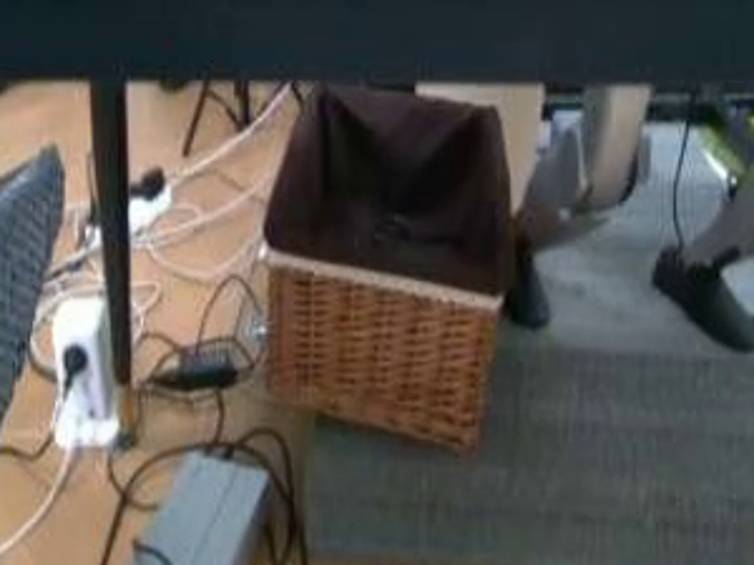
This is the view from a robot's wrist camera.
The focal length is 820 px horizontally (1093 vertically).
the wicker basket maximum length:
287 millimetres
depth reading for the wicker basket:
1065 millimetres
